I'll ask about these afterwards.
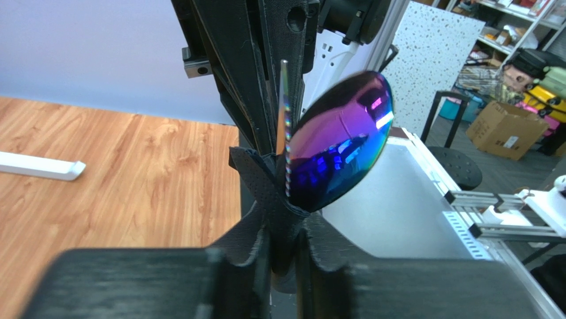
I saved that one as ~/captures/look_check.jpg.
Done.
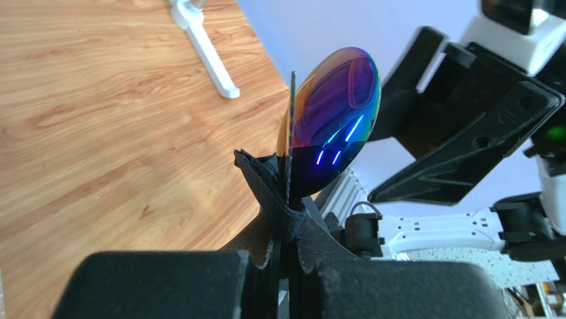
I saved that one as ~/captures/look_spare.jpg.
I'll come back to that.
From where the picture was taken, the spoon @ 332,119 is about 9.8 centimetres away.
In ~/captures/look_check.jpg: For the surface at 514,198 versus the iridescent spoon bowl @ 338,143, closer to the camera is the iridescent spoon bowl @ 338,143.
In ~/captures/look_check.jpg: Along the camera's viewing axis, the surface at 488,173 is 264.3 centimetres out.
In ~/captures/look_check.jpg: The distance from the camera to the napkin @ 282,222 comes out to 9.9 centimetres.
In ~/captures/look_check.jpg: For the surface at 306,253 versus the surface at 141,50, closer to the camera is the surface at 306,253.
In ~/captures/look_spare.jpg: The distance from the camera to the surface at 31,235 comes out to 29.6 centimetres.
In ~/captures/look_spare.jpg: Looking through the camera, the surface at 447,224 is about 49.7 centimetres away.
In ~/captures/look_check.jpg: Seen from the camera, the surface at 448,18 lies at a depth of 214.3 centimetres.
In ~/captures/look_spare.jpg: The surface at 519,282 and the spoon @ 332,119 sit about 293.9 centimetres from each other.
